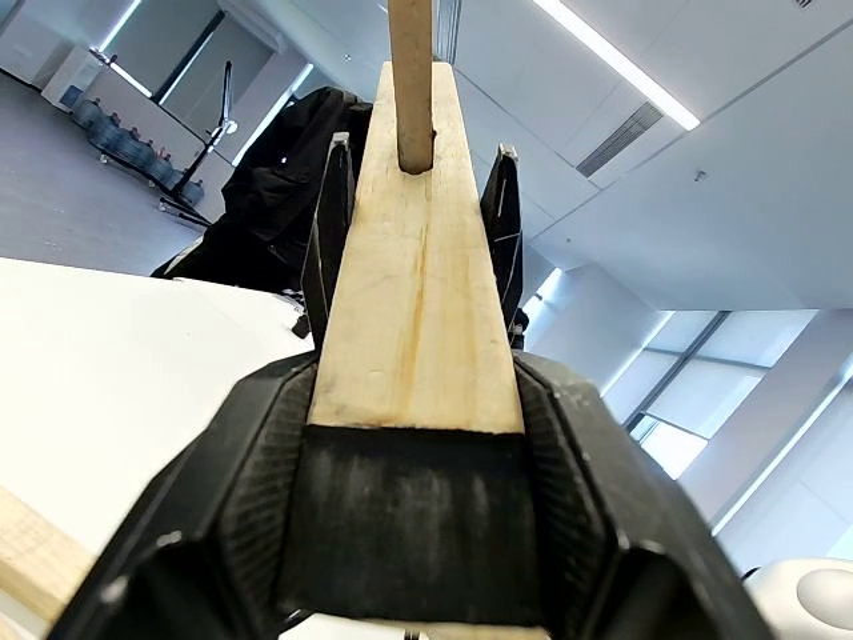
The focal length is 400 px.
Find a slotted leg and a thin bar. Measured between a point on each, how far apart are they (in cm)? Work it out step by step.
Slotted leg: at (412, 306), depth: about 9.3 cm
Thin bar: at (409, 80), depth: about 11.6 cm
Gap across the image: about 6.6 cm
Depth gap = 11.6 - 9.3 = 2.3 cm
Straight-line distance = sqrt(gap across the image^2 + depth gap^2) = sqrt(6.6^2 + 2.3^2) = 7.0 cm
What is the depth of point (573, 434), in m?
0.06
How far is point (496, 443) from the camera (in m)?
0.07
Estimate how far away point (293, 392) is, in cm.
7.2
